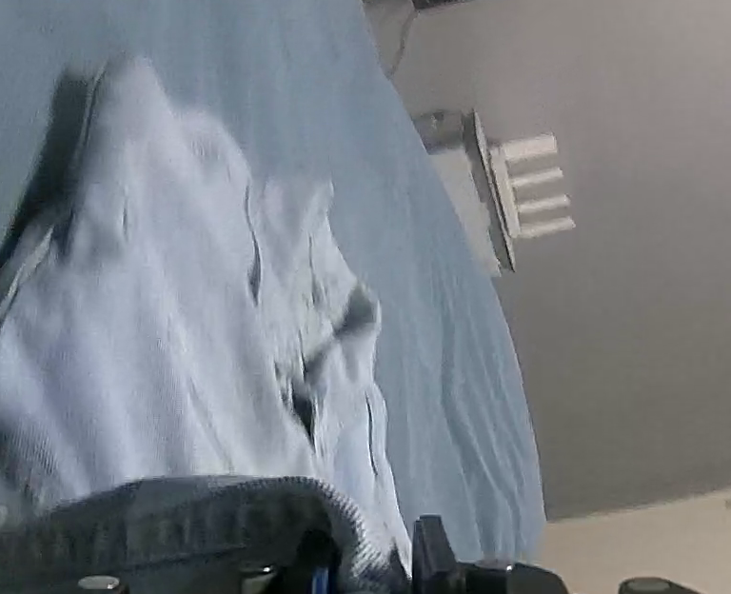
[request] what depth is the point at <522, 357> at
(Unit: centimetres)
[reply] 260.0
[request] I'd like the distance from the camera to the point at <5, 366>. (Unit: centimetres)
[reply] 20.9
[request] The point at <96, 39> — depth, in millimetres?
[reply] 338
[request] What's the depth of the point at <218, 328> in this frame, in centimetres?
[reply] 38.8
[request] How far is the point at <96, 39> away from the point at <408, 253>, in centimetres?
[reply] 53.0
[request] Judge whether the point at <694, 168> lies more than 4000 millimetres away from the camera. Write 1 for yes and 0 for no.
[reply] 0
